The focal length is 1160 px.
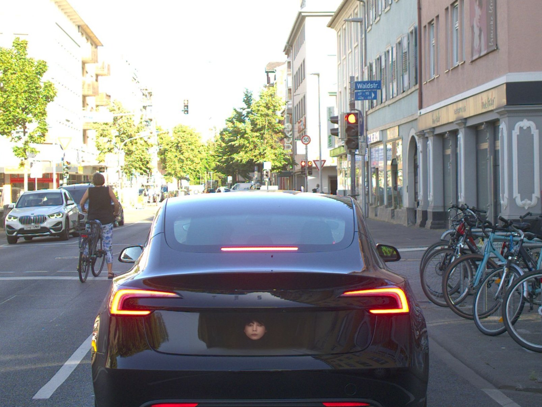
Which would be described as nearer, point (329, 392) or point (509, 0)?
point (329, 392)

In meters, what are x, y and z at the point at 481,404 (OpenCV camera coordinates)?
(1.45, 1.37, 8.02)

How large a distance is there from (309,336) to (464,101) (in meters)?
28.3

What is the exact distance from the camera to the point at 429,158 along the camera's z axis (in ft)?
129

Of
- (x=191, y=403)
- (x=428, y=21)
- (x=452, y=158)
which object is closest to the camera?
(x=191, y=403)

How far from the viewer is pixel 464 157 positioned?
35131 mm

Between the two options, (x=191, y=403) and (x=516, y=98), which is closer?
(x=191, y=403)

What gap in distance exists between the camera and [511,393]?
846 cm

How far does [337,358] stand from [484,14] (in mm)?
26209

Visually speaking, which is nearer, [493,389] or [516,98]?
[493,389]

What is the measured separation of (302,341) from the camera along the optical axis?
578 centimetres

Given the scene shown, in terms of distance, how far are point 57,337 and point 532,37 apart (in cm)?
1840

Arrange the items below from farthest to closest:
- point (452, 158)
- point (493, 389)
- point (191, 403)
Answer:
point (452, 158)
point (493, 389)
point (191, 403)

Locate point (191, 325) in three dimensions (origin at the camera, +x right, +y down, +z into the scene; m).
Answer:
(-0.40, 0.60, 5.79)

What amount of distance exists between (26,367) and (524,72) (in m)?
19.8

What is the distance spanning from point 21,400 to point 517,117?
2088 cm

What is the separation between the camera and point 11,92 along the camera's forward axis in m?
44.0

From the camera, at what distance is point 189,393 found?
5.70 metres

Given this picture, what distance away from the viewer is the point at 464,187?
115 feet

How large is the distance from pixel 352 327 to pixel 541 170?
2217 centimetres

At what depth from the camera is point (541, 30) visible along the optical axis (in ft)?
89.1

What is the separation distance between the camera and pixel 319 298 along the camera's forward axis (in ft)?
18.9

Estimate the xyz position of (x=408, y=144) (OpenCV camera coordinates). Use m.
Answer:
(5.42, -2.33, 46.04)
